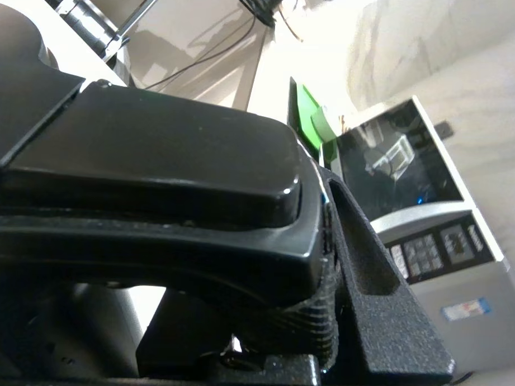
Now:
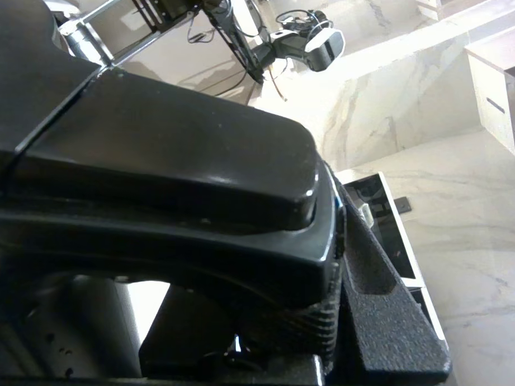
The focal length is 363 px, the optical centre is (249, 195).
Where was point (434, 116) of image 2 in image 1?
[469, 26]
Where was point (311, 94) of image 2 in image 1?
[329, 29]
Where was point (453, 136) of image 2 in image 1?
[493, 45]
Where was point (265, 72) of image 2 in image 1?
[275, 13]
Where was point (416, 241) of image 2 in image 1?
[463, 165]
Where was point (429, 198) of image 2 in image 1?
[472, 117]
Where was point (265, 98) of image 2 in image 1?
[280, 42]
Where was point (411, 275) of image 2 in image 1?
[460, 199]
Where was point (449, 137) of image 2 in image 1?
[489, 47]
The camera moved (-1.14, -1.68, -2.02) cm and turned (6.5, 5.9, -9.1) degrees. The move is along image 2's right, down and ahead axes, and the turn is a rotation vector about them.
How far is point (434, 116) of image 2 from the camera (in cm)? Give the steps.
Same point in image 1: (469, 26)
Lens distortion: small
Without the rotation = (469, 26) rotated by (-6.5, -5.9, 9.1) degrees = (432, 111)
Shift in y = 111 - 116 = -5 px, too small to triangulate
Depth ~ 147.4 cm
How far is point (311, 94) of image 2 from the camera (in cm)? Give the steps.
Same point in image 1: (329, 29)
Lens distortion: small
Without the rotation = (329, 29) rotated by (-6.5, -5.9, 9.1) degrees = (309, 90)
Shift in y = 90 - 94 = -4 px, too small to triangulate
Depth ~ 149.5 cm
